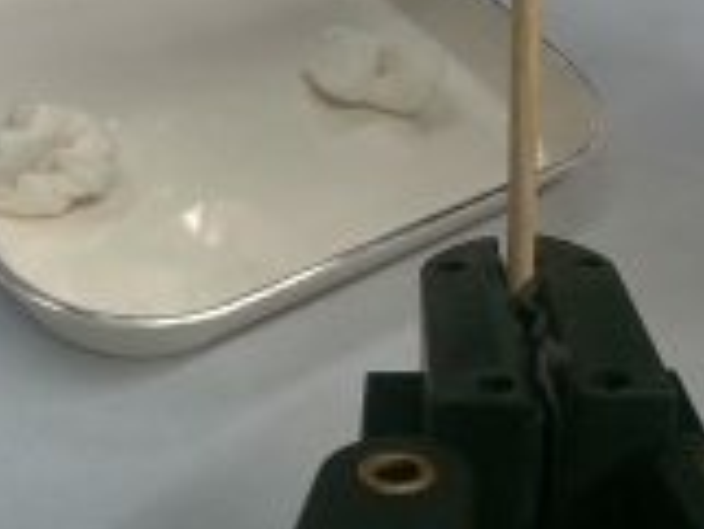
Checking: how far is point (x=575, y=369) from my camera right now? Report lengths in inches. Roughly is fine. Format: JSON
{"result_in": 3}
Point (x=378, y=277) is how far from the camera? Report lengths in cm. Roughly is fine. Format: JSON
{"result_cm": 20}
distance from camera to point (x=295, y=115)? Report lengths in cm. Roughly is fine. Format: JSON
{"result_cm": 23}
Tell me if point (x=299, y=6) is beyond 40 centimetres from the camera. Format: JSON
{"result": false}
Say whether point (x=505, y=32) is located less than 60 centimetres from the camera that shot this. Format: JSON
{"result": true}
